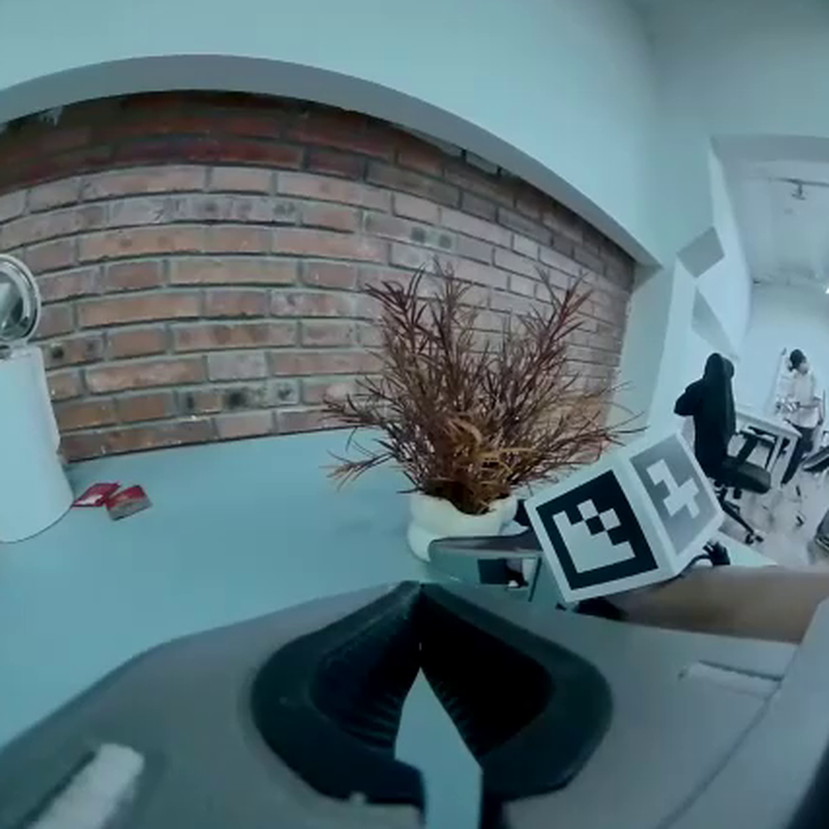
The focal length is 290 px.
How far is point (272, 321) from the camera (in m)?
0.494
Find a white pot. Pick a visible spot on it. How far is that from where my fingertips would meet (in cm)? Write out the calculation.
Where the fingertips would meet: at (433, 579), depth ≈ 11.0 cm
White pot: at (435, 519), depth ≈ 25.5 cm
Forward = object depth - fingertip depth = 25.5 - 11.0 = 14.5 cm
Right of the fingertips ≈ 1.2 cm
Down from the fingertips ≈ 1.3 cm
Total distance = sqrt(forward^2 + right^2 + down^2) = sqrt(14.5^2 + 1.2^2 + 1.3^2) = 14.6 cm
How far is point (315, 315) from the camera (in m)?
0.529
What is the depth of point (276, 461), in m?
0.468
